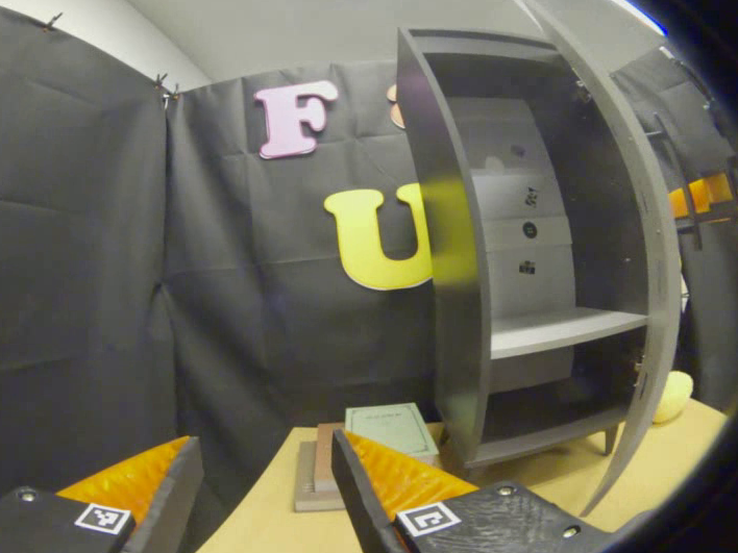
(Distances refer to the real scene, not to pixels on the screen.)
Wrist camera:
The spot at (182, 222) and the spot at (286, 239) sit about 352 mm from each other.
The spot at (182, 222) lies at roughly 926 mm from the camera.
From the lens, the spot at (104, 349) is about 601 mm away.
